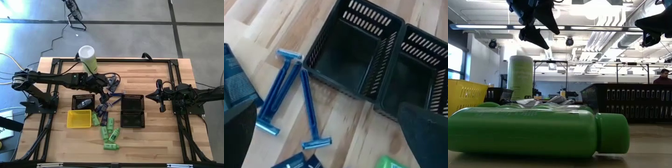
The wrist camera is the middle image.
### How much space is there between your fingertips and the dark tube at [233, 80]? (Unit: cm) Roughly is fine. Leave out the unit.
20

